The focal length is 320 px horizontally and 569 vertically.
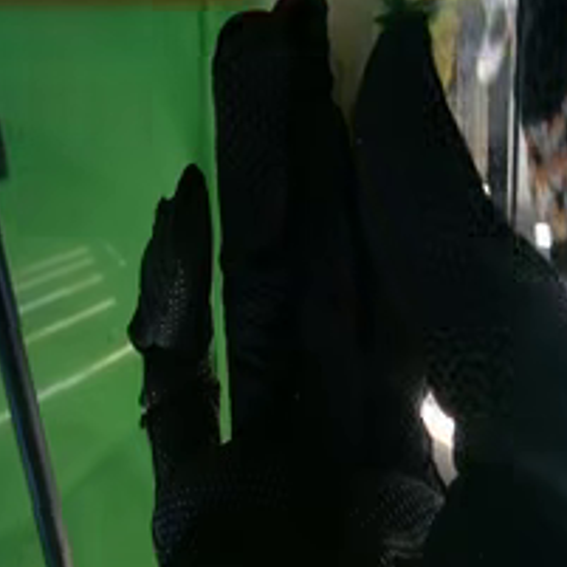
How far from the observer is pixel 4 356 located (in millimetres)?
268

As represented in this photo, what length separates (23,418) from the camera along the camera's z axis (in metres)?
0.278

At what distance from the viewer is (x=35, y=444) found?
28.4cm

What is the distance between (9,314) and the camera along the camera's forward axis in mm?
271

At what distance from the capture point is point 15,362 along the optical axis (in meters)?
0.273

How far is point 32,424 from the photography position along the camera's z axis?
0.926 ft
